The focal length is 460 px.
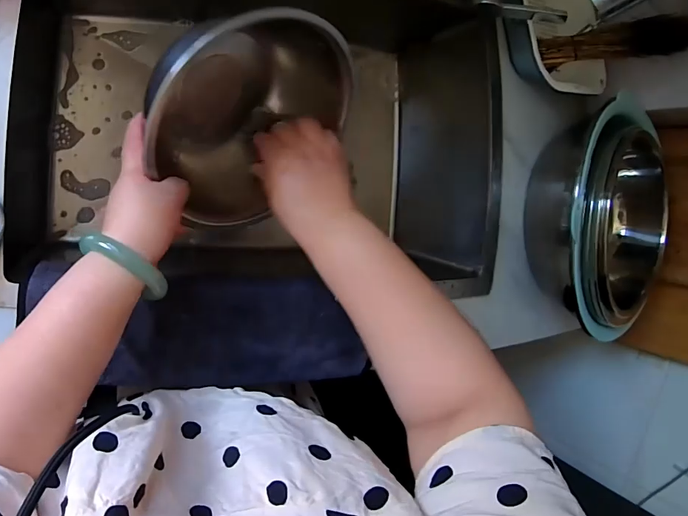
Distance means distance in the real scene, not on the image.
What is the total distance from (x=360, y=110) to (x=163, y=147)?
0.371 m

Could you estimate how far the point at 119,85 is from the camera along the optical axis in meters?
0.527

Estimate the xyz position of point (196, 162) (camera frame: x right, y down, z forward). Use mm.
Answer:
(-145, -95, 429)

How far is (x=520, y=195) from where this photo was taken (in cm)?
58.9

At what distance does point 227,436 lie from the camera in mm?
320

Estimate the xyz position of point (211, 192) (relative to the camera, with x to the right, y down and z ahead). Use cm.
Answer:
(-13.4, -6.6, 44.7)

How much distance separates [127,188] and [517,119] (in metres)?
0.498

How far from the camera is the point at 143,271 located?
0.299 metres

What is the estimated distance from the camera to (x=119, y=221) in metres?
0.295

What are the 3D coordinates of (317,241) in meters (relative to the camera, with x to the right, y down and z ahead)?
(-0.022, -0.013, 0.372)

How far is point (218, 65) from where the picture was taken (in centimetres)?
41.3

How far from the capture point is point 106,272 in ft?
0.924

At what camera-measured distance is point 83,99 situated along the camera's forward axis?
1.665 feet

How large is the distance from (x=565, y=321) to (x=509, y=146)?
26.2cm

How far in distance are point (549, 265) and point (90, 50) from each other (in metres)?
0.687

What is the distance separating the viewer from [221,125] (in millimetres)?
435

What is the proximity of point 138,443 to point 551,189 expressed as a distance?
51.5 cm

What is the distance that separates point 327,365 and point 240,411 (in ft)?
0.519

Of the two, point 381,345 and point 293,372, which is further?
point 293,372
